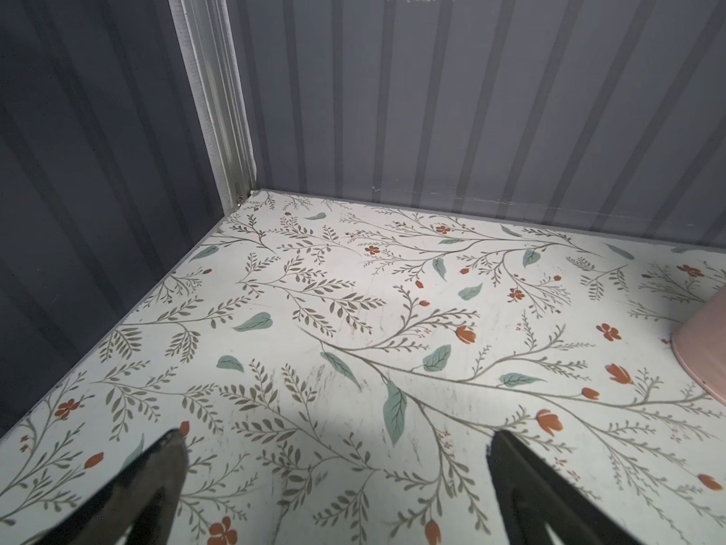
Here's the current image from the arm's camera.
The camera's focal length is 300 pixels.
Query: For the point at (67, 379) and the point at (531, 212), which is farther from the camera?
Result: point at (531, 212)
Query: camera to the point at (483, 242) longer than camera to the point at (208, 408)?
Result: Yes.
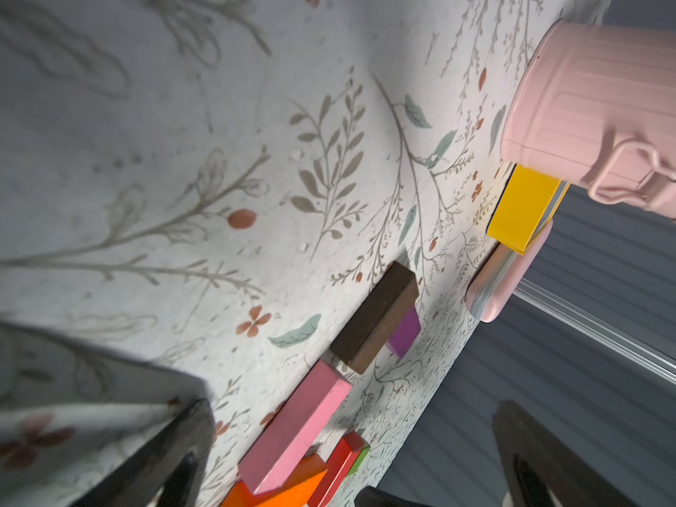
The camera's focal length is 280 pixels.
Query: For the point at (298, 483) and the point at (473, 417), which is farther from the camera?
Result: point at (473, 417)
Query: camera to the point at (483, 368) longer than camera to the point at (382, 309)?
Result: Yes.
